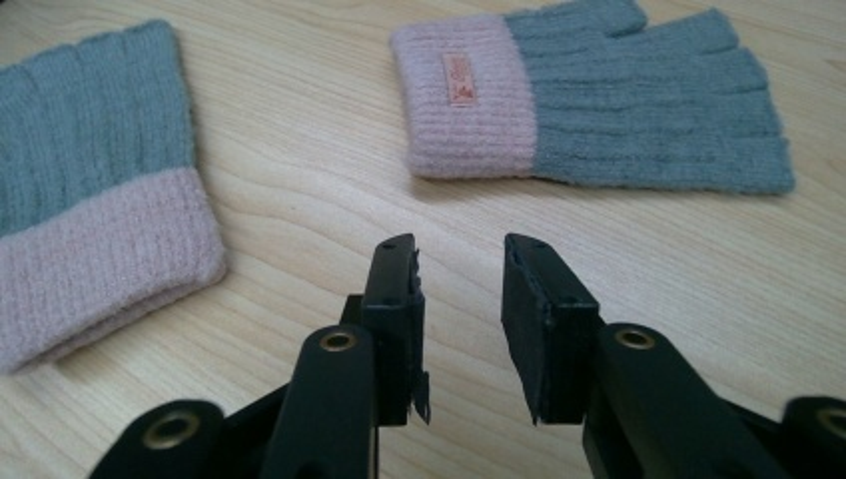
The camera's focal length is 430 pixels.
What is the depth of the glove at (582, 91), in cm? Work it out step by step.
Real size ≈ 15.8 cm
Opposite edges: (401, 82), (770, 101)
Apparent size = sqrt((770 - 401)^2 + (101 - 82)^2) = 369 px
Distance = focal length * real size / apparent size = 430 * 15.8 / 369 = 18.4 cm
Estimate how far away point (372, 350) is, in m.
0.070
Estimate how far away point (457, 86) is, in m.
0.177
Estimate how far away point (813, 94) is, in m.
0.191
